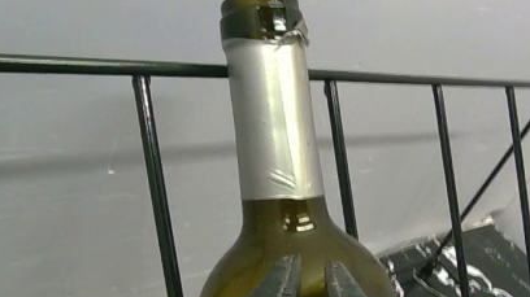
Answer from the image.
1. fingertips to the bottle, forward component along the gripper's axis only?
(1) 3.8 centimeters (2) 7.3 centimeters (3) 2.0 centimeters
3
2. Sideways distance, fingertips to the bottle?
left: 0.7 centimeters
